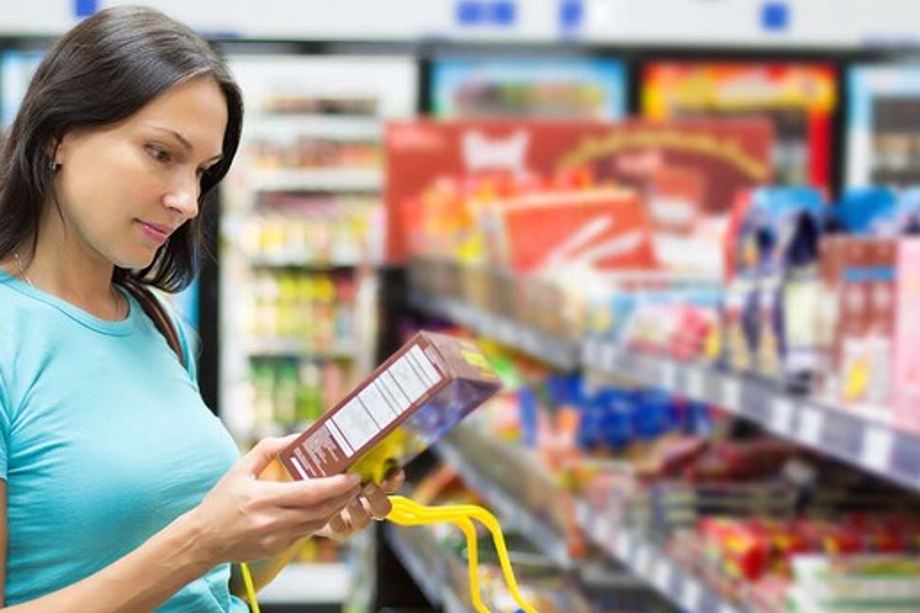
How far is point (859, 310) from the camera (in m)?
2.234
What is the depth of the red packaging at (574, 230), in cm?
403.1
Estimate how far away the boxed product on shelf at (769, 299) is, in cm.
253.1
